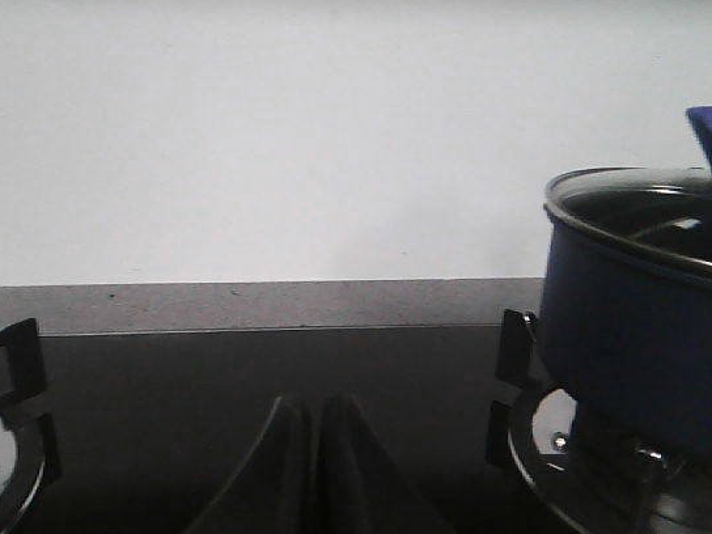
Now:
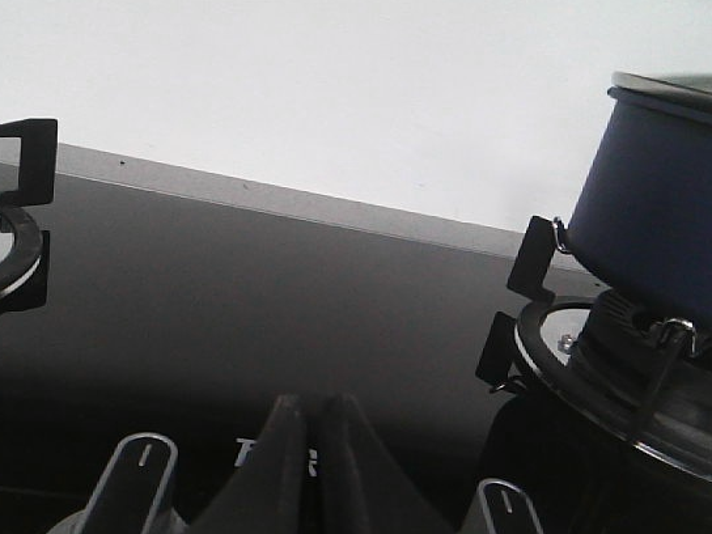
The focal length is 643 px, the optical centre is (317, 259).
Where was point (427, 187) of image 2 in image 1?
[410, 254]
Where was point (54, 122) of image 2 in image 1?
[32, 321]
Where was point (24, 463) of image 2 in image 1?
out of view
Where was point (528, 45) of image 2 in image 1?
[480, 106]
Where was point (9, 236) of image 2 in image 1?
[13, 439]
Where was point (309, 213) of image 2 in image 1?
[298, 313]
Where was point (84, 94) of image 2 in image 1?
[64, 238]
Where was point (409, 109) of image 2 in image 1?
[376, 187]
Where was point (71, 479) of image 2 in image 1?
out of view
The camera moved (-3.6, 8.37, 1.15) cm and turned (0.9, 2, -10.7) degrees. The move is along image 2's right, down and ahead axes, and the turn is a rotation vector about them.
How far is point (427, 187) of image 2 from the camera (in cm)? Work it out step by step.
In image 1: (410, 254)
Lens distortion: small
Corrected for the turn = (410, 254) rotated by (-0.9, -2, 10.7) degrees = (386, 279)
Disparity in y = 279 - 187 = 92 px
Pixels from centre = 279 - 259 = 20 px
Depth = (focal length * move down - pixels from centre * move ahead) / disparity = (643 * 8.37 - 20 * 1.15) / 92 = (5381.91 - 23) / 92 = 5358.91 / 92 = 58.2 cm
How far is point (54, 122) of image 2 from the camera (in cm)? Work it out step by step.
In image 1: (32, 321)
Lens distortion: small
Corrected for the turn = (32, 321) rotated by (-0.9, -2, 10.7) degrees = (-3, 275)
Disparity in y = 275 - 122 = 153 px
Pixels from centre = 275 - 259 = 16 px
Depth = (focal length * move down - pixels from centre * move ahead) / disparity = (643 * 8.37 - 16 * 1.15) / 153 = (5381.91 - 18.4) / 153 = 5363.51 / 153 = 35.1 cm
